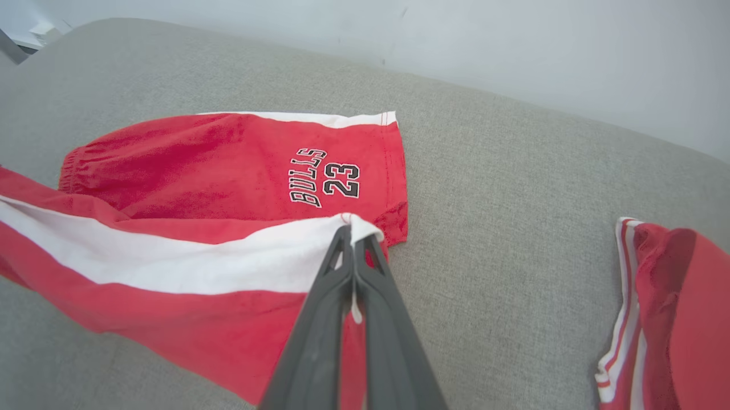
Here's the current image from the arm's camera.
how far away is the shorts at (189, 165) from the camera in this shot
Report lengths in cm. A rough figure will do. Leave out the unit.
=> 26
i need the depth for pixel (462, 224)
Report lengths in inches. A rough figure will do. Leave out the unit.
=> 9
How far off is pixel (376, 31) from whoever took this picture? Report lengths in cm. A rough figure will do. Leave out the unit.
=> 48
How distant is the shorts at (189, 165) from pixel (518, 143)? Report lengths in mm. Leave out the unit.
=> 330
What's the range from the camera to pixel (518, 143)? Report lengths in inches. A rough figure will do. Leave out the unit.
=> 11
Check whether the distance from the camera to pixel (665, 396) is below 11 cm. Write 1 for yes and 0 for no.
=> 0
